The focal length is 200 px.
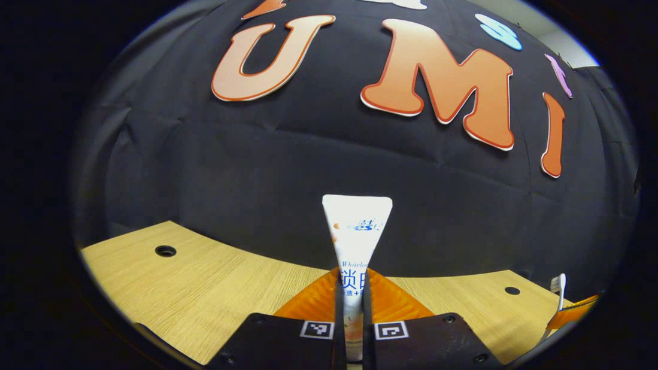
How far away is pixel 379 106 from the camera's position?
343mm

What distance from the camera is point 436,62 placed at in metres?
0.30

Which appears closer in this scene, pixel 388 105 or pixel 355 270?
pixel 355 270

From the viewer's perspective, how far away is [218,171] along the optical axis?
0.41 meters

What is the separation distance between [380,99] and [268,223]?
386 mm

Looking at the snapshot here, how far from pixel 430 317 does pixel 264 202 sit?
1.291 feet

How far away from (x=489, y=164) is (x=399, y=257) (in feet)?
1.10

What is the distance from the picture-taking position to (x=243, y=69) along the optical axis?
14.28 inches

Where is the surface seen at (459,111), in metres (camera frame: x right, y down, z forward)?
(0.288, -0.191, 0.327)

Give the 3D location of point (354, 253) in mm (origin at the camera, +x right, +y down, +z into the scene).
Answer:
(15, 50, 115)

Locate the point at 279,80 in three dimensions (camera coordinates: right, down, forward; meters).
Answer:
(-0.114, -0.259, 0.354)

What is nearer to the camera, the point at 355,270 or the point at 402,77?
the point at 355,270

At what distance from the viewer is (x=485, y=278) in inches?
14.31

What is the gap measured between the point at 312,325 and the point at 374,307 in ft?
0.13

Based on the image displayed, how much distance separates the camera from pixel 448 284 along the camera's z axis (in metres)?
0.37

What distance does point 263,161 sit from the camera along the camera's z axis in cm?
39.1

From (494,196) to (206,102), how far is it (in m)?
0.79

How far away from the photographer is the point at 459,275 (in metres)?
0.39

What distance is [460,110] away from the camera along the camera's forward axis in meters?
0.33

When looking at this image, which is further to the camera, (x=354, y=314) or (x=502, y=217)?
(x=502, y=217)

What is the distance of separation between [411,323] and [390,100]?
395 millimetres
